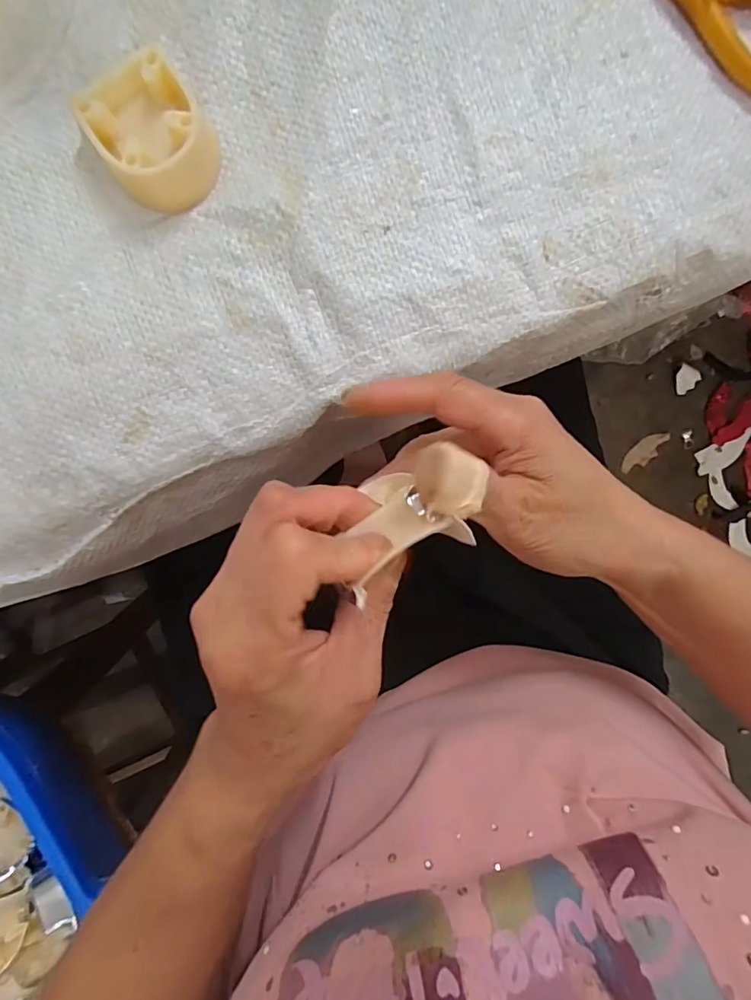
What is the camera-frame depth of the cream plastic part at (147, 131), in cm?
21.5
